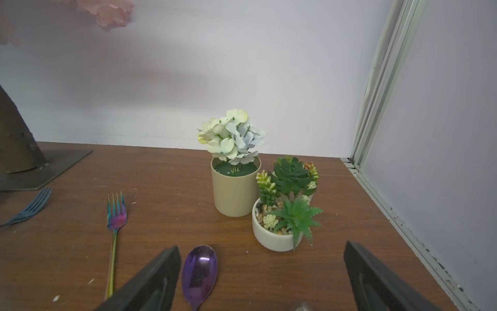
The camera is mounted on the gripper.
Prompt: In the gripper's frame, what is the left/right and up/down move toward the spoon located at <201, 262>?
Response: 2.5 in left, then 4.1 in down.

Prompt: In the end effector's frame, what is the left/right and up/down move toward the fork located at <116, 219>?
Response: 8.4 in left, then 4.4 in down.

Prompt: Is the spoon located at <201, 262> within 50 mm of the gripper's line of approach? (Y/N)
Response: N.

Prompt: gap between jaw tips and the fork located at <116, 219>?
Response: 10.8 in.

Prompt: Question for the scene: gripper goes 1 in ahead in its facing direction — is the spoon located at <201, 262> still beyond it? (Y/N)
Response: Y.

